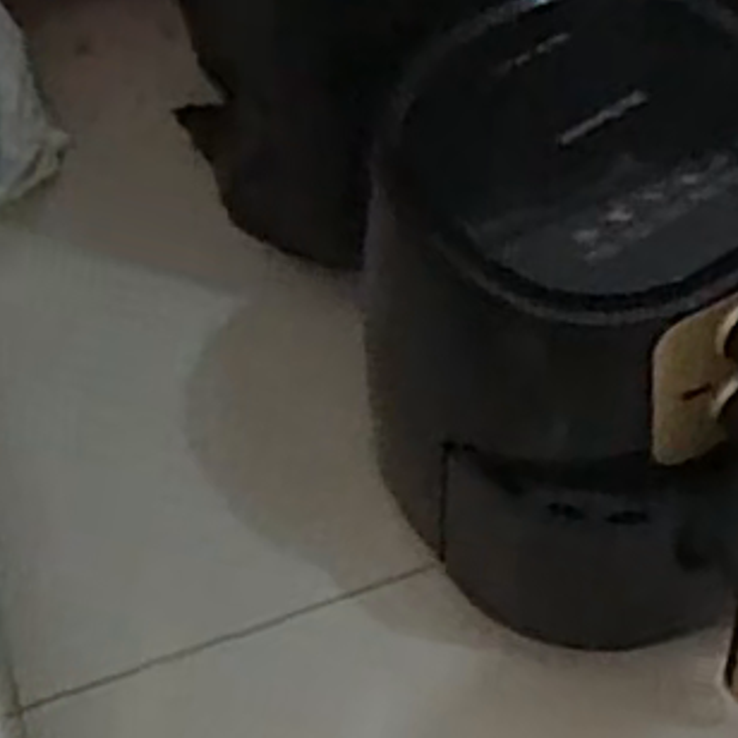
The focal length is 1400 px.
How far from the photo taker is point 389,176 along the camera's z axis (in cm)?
67.0

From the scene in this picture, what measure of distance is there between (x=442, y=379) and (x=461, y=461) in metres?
0.054

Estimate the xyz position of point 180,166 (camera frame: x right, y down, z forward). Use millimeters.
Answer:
(-146, -157, 1113)

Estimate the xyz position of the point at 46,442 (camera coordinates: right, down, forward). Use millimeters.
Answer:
(-211, 49, 926)

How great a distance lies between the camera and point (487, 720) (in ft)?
2.738

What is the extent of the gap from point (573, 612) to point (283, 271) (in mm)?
377

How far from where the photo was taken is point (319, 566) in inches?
34.98

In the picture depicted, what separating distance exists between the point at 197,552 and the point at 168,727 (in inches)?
4.33

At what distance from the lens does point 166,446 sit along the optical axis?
939 millimetres

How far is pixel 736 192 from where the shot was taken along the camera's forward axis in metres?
0.652

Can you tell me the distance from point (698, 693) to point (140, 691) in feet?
1.114

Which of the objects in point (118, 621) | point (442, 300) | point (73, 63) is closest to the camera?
point (442, 300)

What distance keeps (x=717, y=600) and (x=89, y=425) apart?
42.4cm

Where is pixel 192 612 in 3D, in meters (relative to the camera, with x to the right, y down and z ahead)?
(-0.110, 0.152, 0.870)

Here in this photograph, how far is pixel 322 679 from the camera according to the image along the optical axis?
0.855m

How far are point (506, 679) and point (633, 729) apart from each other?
82mm

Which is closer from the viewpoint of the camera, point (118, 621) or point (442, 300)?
point (442, 300)

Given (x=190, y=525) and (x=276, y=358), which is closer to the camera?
(x=190, y=525)

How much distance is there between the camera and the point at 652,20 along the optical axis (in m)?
0.746

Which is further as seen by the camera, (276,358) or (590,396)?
(276,358)

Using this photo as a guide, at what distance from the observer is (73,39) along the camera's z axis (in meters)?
1.189

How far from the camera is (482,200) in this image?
0.891 m

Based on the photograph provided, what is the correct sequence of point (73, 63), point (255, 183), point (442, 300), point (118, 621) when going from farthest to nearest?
point (73, 63)
point (255, 183)
point (118, 621)
point (442, 300)
